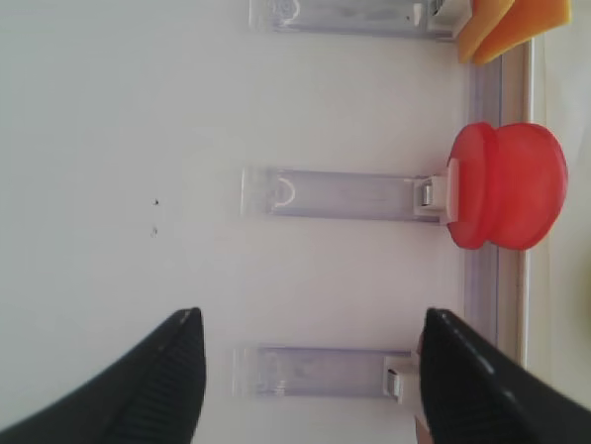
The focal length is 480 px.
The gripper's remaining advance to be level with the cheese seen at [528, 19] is 223mm.
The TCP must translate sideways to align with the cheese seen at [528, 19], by 136mm right.
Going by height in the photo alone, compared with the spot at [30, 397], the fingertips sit higher.
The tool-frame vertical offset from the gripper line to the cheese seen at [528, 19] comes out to 73mm up.
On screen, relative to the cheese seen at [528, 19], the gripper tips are lower.
